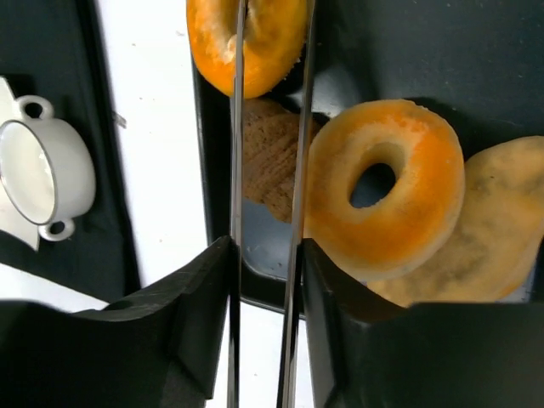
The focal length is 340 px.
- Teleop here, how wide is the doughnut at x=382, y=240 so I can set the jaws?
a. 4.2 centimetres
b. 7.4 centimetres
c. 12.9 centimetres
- b
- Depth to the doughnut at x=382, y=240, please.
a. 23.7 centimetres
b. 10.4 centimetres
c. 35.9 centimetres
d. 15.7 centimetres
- d
